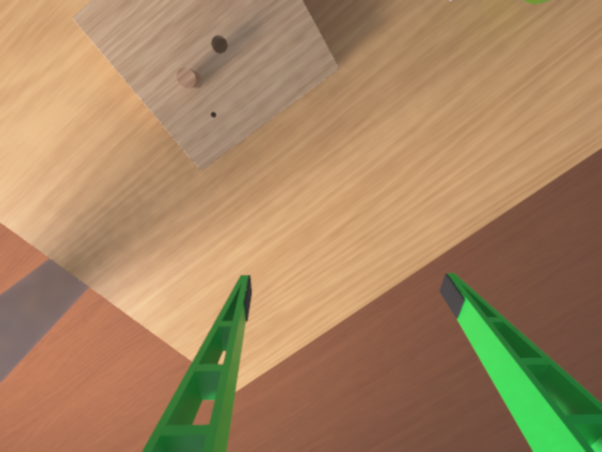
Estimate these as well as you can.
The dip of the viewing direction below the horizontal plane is 66°.
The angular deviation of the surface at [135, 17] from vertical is 90°.
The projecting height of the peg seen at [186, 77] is 3 cm.
